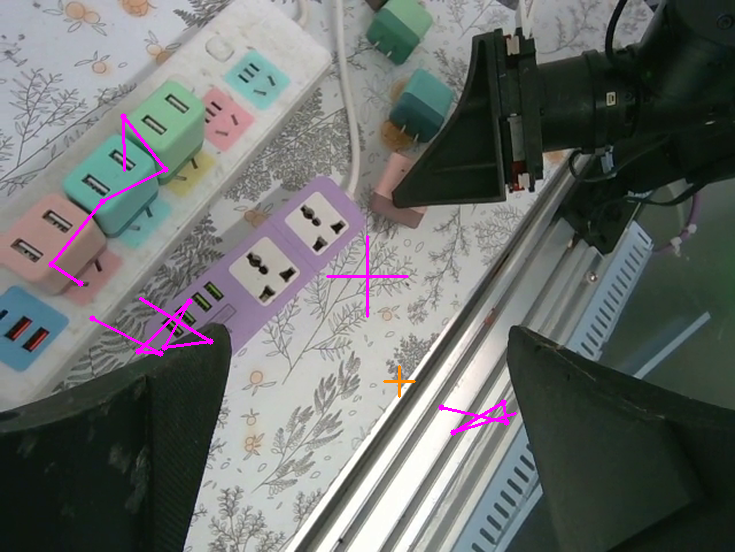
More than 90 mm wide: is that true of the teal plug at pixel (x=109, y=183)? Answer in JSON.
{"result": false}
